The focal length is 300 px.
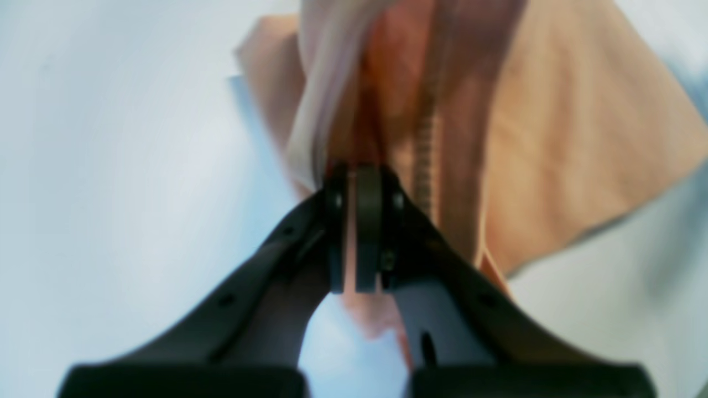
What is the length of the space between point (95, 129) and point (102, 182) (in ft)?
0.109

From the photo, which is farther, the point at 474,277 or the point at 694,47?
the point at 694,47

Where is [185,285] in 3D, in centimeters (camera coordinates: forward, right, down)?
(15.0, -8.8, 4.2)

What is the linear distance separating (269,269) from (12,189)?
0.193 meters

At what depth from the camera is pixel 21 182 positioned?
0.529ft

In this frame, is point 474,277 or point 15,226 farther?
point 15,226

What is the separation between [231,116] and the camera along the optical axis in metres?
0.173

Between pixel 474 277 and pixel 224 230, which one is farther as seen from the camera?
pixel 224 230

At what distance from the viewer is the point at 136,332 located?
0.145 m

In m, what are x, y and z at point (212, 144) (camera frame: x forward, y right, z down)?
(0.169, -0.083, -0.032)

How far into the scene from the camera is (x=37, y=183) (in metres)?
0.161

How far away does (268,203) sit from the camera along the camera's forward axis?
0.523 ft

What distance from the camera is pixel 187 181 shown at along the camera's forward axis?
0.535ft

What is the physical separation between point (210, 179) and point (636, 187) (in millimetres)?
237

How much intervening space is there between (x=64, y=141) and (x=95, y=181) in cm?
3.3

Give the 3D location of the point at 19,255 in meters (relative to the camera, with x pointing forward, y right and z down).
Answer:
(0.152, -0.176, 0.027)

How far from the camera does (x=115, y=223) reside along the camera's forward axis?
157mm

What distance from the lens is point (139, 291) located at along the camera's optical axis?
0.149m

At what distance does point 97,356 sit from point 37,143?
0.124 metres

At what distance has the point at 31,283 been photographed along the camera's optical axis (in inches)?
5.85

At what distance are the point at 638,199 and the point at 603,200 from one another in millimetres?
22
